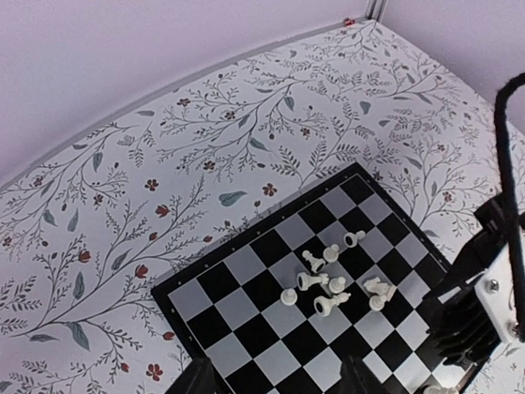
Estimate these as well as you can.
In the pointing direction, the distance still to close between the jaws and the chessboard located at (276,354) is 5.0 in.
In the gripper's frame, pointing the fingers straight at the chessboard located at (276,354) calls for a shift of 0.1 in to the left and 5.8 in down.
